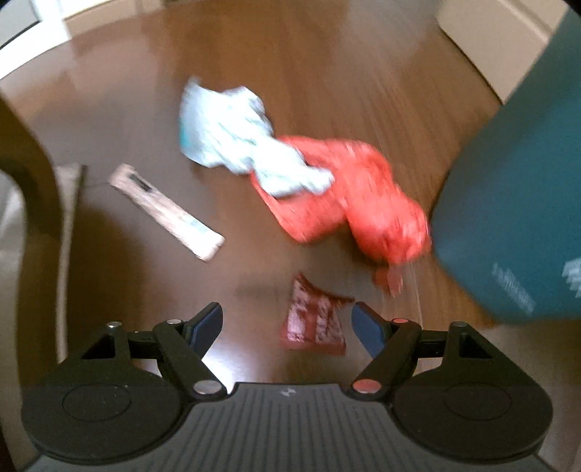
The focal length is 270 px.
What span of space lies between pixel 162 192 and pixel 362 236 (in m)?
0.206

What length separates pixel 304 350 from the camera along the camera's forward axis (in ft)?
0.772

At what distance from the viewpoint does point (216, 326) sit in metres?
0.117

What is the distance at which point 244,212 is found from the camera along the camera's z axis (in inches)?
10.39

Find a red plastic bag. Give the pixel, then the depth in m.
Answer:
[356,207], 0.231 m

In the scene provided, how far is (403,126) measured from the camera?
1.049 feet

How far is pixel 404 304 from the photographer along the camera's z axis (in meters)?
0.256

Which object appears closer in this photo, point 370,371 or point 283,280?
point 370,371

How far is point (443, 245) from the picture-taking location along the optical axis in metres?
0.248

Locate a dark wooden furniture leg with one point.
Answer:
(25, 171)

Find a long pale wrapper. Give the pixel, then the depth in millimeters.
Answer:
(165, 211), 254 millimeters

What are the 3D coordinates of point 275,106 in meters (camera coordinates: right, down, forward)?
(-0.019, -0.170, 0.308)

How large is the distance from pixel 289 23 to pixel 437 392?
546 mm

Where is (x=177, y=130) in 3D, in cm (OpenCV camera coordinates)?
(-13.6, -13.5, 28.6)

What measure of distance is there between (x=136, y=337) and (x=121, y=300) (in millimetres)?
186

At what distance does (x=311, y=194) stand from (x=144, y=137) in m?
0.219

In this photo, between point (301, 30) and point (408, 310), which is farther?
point (301, 30)

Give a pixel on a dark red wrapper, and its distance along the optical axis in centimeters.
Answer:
(314,320), 24.3 centimeters

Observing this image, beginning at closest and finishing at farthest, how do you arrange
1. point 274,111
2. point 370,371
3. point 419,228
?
point 370,371
point 419,228
point 274,111

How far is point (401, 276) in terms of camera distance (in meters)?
0.259

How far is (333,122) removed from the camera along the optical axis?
30.7 centimetres

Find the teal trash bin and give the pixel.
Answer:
(516, 203)
